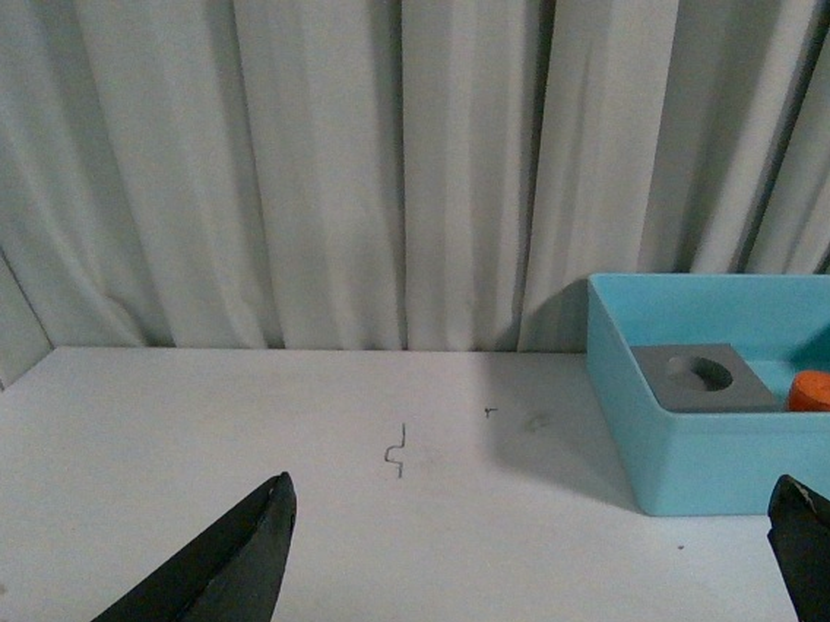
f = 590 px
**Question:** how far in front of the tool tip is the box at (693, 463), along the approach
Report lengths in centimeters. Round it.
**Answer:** 24 cm

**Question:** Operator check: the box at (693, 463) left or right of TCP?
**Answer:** right

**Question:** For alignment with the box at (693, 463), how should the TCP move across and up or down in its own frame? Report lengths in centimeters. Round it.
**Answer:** 15 cm right, 20 cm down

